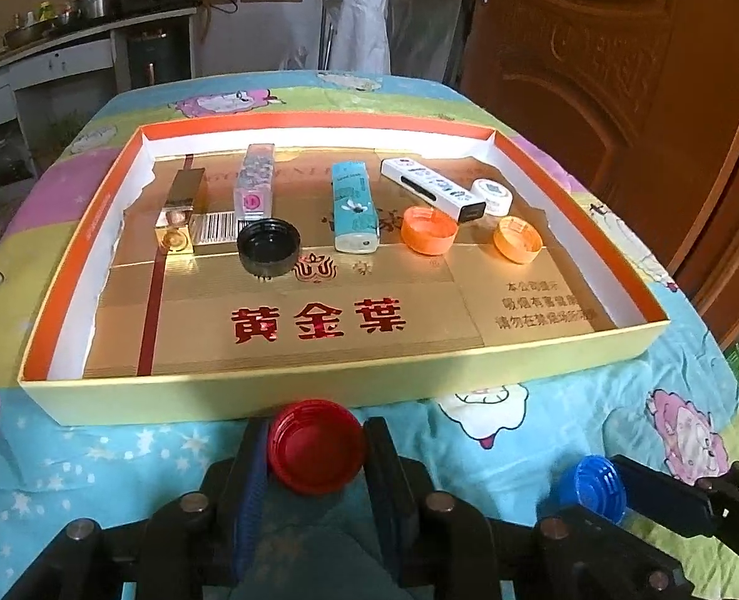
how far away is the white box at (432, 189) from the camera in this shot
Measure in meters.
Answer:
0.233
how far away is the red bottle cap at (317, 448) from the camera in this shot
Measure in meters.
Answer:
0.115
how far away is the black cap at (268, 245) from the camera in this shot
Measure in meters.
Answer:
0.175
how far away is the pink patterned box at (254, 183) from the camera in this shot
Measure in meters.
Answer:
0.191
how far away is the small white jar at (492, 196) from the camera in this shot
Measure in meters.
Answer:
0.242
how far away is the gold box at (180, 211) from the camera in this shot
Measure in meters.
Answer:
0.173
